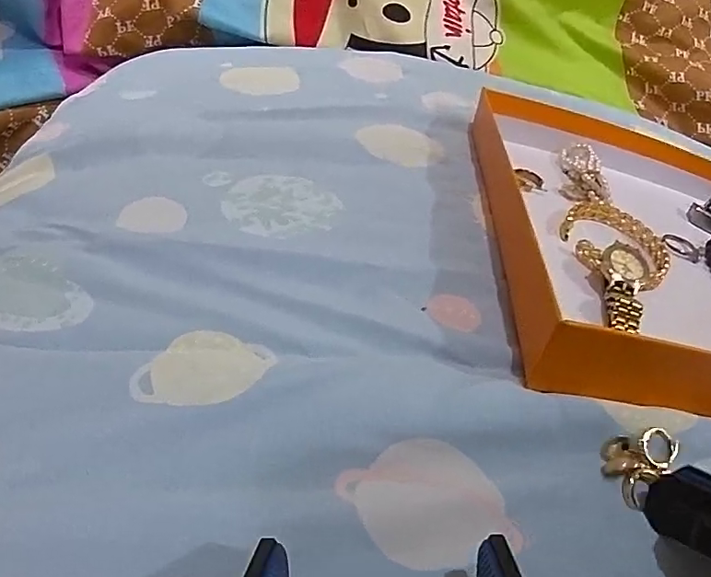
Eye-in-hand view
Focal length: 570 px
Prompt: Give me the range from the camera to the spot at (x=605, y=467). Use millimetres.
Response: 160

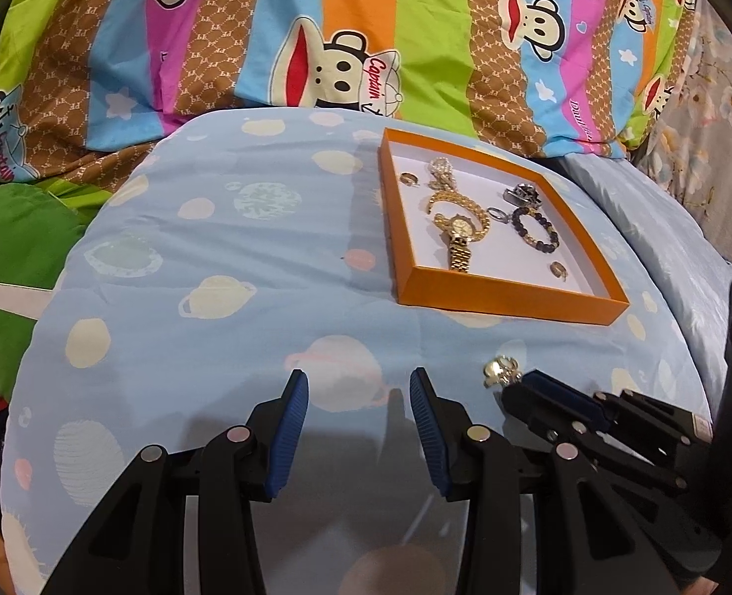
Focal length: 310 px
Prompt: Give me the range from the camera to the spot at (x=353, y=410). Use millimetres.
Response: 135

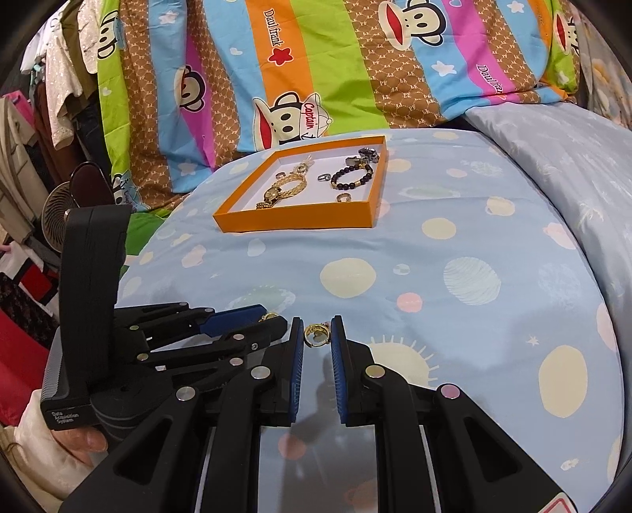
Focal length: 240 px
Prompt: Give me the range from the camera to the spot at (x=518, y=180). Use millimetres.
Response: 229

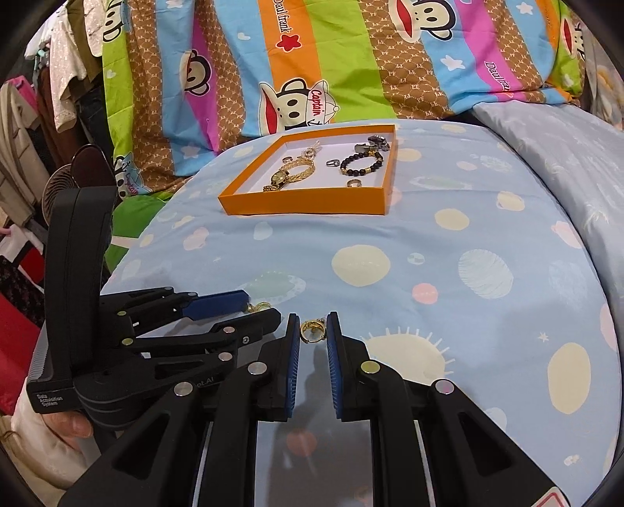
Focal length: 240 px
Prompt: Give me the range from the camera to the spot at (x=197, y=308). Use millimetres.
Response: 166

